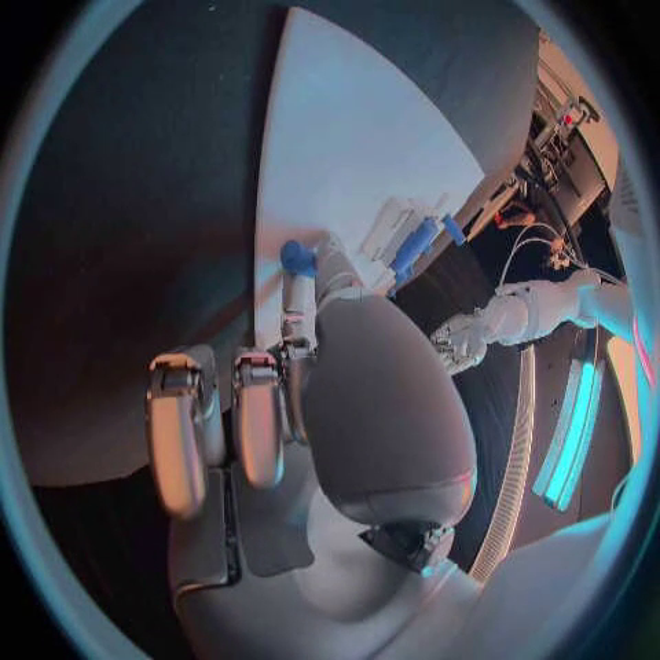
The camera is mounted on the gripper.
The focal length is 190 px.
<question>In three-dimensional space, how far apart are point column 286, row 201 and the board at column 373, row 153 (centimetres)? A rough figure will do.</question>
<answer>Around 5 centimetres, point to point.</answer>
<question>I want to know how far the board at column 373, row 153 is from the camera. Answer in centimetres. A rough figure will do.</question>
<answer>Roughly 8 centimetres from the viewpoint.</answer>
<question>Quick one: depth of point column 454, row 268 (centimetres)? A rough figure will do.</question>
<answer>Around 145 centimetres.</answer>
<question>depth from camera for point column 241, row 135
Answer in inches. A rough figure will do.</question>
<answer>Point column 241, row 135 sits about 2 inches away.</answer>
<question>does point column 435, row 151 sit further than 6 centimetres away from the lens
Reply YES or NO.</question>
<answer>YES</answer>
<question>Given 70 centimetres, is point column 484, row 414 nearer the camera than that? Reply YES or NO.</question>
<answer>NO</answer>
